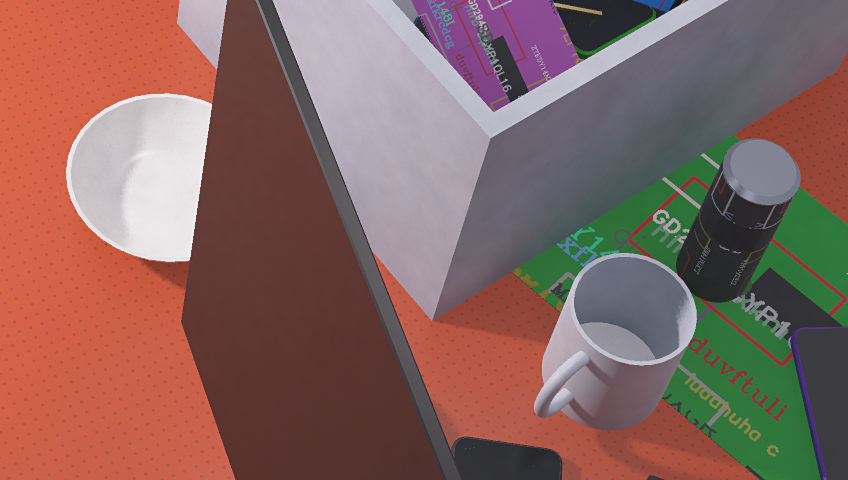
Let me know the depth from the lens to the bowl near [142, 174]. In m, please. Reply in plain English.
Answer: The photo places the bowl near [142, 174] at a depth of 1.62 m.
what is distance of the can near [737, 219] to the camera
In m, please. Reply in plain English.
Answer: From the lens, the can near [737, 219] is about 1.55 m away.
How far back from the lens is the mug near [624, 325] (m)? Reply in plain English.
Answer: Looking through the camera, the mug near [624, 325] is about 1.61 m away.
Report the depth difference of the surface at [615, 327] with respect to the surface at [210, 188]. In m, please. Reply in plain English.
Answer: The surface at [615, 327] is more remote from the camera than the surface at [210, 188] by 0.33 m.
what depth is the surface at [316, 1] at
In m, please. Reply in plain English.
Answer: Looking through the camera, the surface at [316, 1] is about 1.51 m away.
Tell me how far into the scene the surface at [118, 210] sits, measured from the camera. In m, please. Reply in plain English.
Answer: Measured from the camera, the surface at [118, 210] is 1.60 m away.
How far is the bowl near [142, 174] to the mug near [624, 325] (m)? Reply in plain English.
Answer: The Euclidean distance from the bowl near [142, 174] to the mug near [624, 325] measures 0.35 m.
